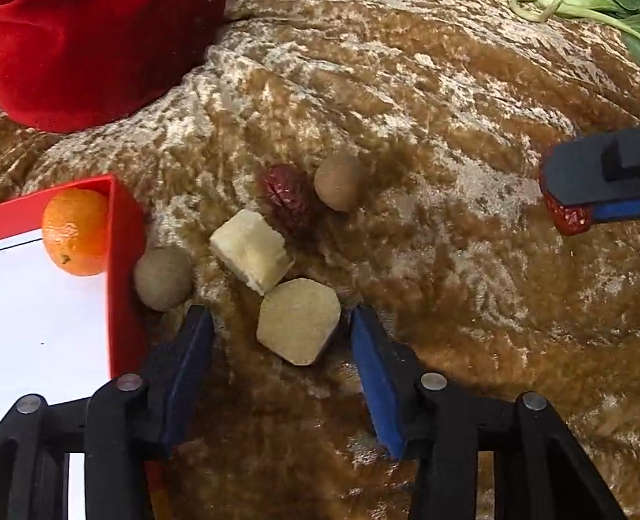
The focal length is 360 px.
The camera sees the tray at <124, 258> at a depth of 110 millimetres.
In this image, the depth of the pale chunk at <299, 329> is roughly 112 millimetres.
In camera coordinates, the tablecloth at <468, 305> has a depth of 124 millimetres.
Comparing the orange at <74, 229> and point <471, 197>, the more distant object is point <471, 197>.
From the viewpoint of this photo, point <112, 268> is 100 millimetres away.
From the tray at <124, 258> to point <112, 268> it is 11 millimetres.
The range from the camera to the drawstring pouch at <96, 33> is 113 millimetres.
